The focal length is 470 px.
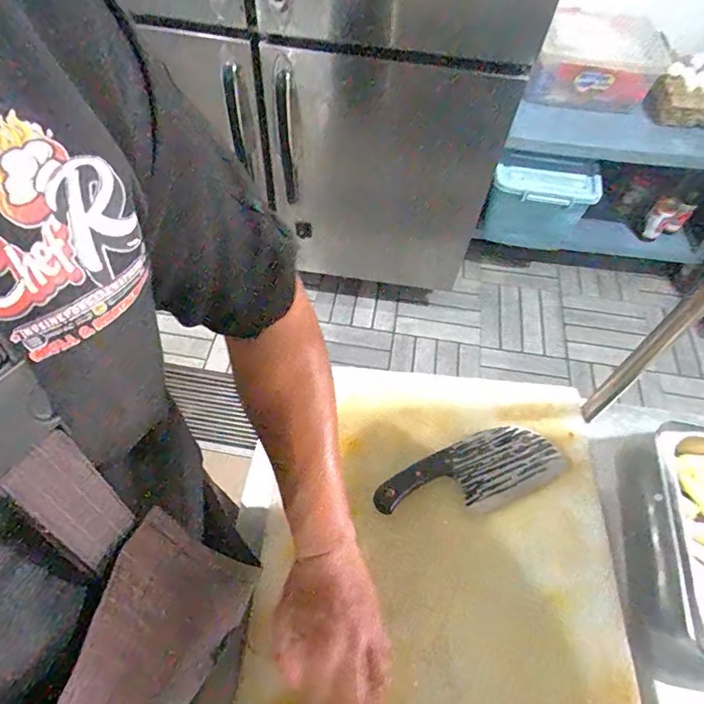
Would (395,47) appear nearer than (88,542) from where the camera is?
No

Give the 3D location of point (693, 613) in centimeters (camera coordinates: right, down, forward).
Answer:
(36.1, 27.6, 50.0)

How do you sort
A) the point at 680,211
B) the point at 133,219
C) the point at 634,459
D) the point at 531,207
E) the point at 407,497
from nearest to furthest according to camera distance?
1. the point at 133,219
2. the point at 407,497
3. the point at 634,459
4. the point at 531,207
5. the point at 680,211

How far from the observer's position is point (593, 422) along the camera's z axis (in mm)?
673

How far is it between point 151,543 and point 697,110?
2177mm

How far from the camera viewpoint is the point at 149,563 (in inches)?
8.72

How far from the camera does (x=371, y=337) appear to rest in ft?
5.726

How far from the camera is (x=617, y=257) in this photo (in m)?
1.891

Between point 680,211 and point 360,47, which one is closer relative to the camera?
point 360,47

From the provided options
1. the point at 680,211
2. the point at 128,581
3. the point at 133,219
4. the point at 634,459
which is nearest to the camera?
the point at 133,219

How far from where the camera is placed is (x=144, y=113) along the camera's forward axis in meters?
0.214

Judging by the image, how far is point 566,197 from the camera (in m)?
1.555

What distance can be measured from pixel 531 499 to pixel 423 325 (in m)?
1.233

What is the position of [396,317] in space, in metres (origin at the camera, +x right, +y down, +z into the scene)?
(0.167, -0.129, 1.782)

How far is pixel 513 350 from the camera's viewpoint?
1728 millimetres

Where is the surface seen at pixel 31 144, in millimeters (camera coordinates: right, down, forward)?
(-105, -68, 155)

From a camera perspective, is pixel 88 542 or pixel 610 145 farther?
pixel 610 145

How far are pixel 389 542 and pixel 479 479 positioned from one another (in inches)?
5.33

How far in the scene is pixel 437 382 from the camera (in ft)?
2.205

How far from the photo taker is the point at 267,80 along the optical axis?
3.598 feet

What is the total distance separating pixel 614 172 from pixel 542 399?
1438 mm

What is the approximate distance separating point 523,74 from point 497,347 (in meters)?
0.919

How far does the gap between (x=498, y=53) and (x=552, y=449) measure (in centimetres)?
84.5
